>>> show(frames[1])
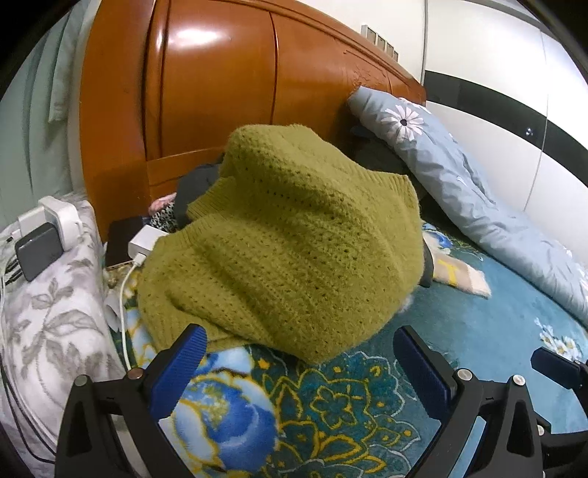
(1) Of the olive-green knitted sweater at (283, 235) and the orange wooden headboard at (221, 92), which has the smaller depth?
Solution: the olive-green knitted sweater
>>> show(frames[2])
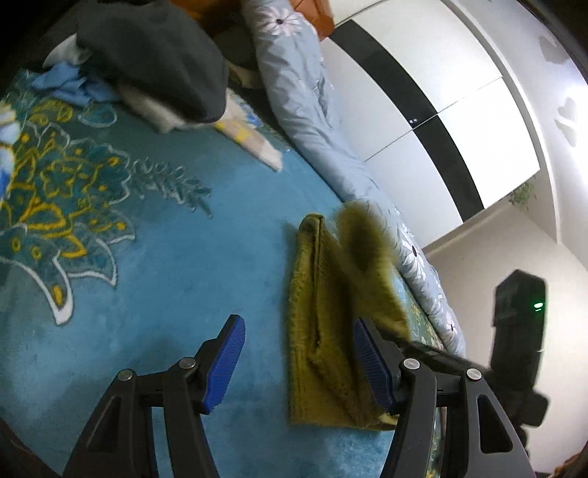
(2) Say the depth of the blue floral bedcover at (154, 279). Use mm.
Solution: 133 mm
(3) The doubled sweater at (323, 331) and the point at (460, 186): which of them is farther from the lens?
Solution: the point at (460, 186)
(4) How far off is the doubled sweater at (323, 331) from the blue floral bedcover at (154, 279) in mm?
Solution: 156 mm
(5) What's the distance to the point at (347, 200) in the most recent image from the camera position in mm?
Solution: 615 mm
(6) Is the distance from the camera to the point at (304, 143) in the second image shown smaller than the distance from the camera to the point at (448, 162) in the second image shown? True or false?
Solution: true
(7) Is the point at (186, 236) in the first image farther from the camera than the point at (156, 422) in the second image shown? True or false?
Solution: true
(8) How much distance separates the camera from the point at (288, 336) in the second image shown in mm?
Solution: 208 mm
